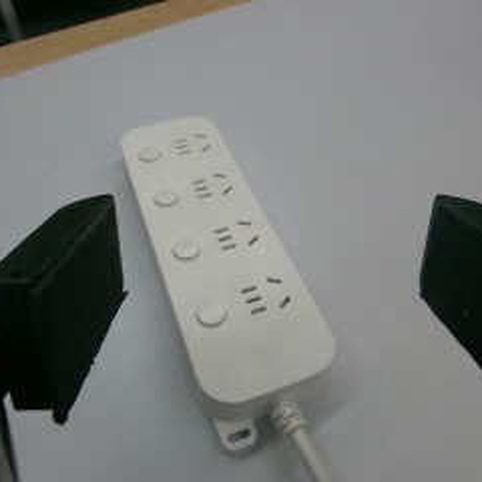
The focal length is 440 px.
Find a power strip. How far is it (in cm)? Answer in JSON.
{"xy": [256, 334], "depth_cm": 20.4}
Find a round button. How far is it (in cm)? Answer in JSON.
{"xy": [211, 314], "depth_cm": 20.9}
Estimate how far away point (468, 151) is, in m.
0.340
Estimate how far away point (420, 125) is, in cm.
36.2
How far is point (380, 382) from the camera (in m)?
0.219
